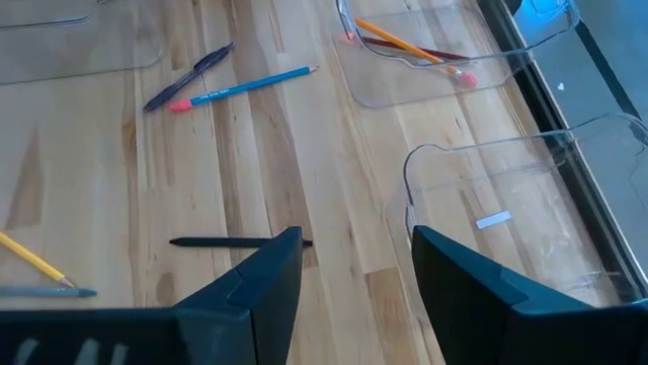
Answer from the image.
Q1. What's the distance from my viewpoint to the small white scrap @ (493, 220)?
A1. 377mm

Q2. How far into the scene is the point at (173, 259), counting from the camera?
A2. 329mm

Q3. Of the point at (534, 127) and the point at (110, 144), which lies nearer to the camera?
A3. the point at (110, 144)

Q4. How far is the point at (331, 294) from me, looking through this camera?
A4. 333mm

Q5. Report the depth value at the point at (206, 118).
A5. 385mm

Q6. The point at (8, 206) — depth?
A6. 330mm

Q7. The point at (11, 226) — depth?
A7. 324mm

Q8. The point at (534, 127) and the small white scrap @ (493, 220): distance?
A8. 150mm

